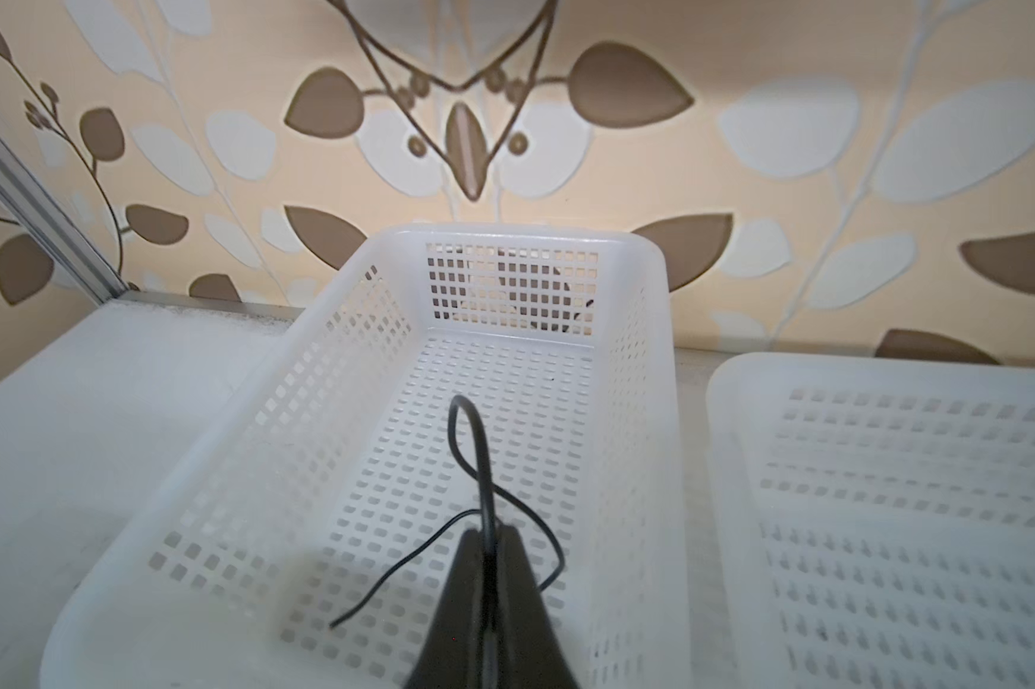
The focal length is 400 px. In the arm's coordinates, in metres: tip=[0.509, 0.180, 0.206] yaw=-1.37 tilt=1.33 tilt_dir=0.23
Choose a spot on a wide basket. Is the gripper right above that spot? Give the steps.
Wide basket: pixel (524, 319)
Where the gripper would land: (484, 549)
Offset right in the image: about 0.023 m
Offset up in the image: about 0.263 m
Image right, in the arm's axes = (cos(yaw), sin(yaw)) = (cos(-1.37), sin(-1.37)) = (0.199, -0.980)
Image up, in the arm's axes = (-sin(yaw), cos(yaw)) = (0.980, 0.199)
Move = offset right * image right + offset up * image up = 0.023 * (0.199, -0.980) + 0.263 * (0.980, 0.199) = (0.262, 0.030) m
New position = tip + move = (0.509, 0.180) + (0.262, 0.030) = (0.771, 0.210) m
Length of the move = sqrt(0.262^2 + 0.030^2) = 0.264 m
Lined up (within 0.02 m)? 0.264 >= 0.02, so no
